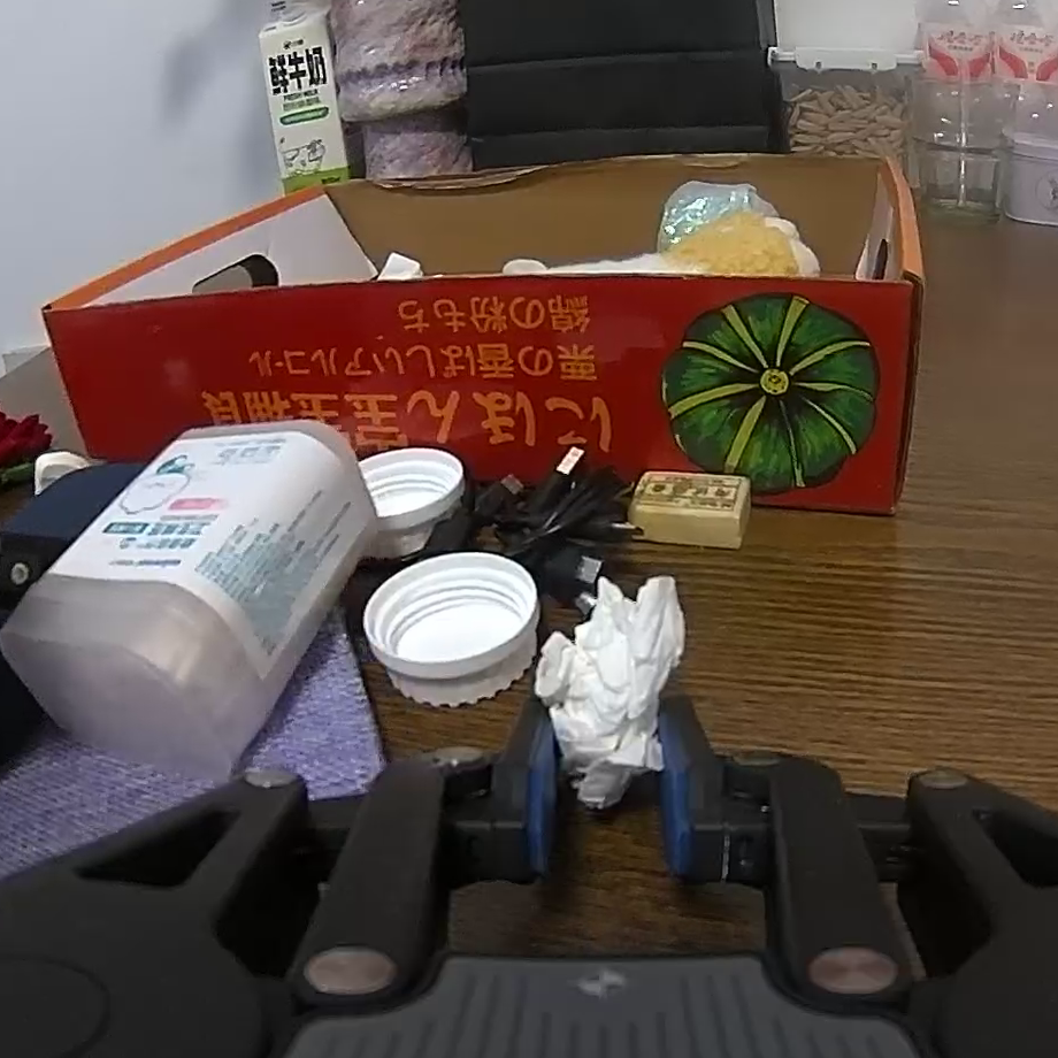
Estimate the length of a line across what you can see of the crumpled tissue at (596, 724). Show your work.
True size ≈ 3.5 cm
Opposite edges: (581, 802), (623, 593)
Size in pixels = sqrt((623 - 581)^2 + (802 - 593)^2) = 213 px
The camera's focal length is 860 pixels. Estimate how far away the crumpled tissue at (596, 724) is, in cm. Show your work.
Depth = focal length * true size / size in pixels = 860 * 3.5 / 213 = 14.1 cm
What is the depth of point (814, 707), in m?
0.180
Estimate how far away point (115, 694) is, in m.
0.157
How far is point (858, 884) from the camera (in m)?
0.068
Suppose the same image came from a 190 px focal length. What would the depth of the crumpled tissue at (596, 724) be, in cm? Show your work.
Depth = focal length * true size / size in pixels = 190 * 3.5 / 213 = 3.1 cm
